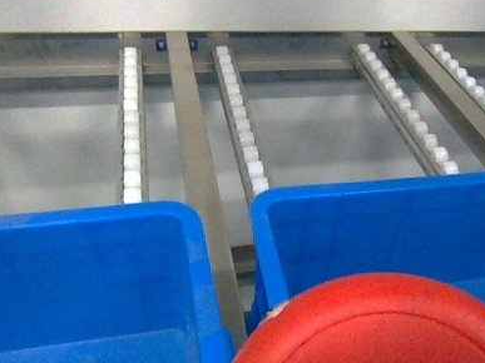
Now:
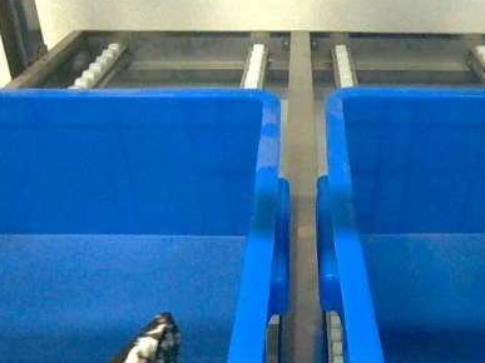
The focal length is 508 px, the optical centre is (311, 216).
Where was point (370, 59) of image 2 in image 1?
[253, 58]
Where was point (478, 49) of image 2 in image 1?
[359, 48]
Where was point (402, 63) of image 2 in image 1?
[286, 62]
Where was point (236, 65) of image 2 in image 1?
[106, 70]
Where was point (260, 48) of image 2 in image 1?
[132, 51]
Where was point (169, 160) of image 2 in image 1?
[75, 279]
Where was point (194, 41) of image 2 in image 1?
[51, 44]
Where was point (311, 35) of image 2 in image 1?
[188, 36]
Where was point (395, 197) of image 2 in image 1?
[316, 276]
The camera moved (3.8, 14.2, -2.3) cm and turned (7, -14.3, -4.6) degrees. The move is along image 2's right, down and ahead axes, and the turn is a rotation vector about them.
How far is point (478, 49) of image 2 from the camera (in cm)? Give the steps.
Match in image 1: (359, 48)
Lens distortion: small
Without the rotation = (359, 48) rotated by (-7, 14.3, 4.6) degrees = (501, 117)
Parallax in y = 117 - 49 = 68 px
Pixels from centre = 117 - 216 = -99 px
Depth = (focal length × move down - pixels from centre × move ahead) / parallax = (508 × 14.2 - (-99) × (-2.3)) / 68 = (7213.6 - 227.7) / 68 = 6985.9 / 68 = 102.7 cm
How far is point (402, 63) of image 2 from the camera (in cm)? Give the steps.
Match in image 1: (286, 62)
Lens distortion: small
Without the rotation = (286, 62) rotated by (-7, 14.3, 4.6) degrees = (423, 129)
Parallax in y = 129 - 63 = 66 px
Pixels from centre = 129 - 216 = -87 px
Depth = (focal length × move down - pixels from centre × move ahead) / parallax = (508 × 14.2 - (-87) × (-2.3)) / 66 = (7213.6 - 200.1) / 66 = 7013.5 / 66 = 106.3 cm
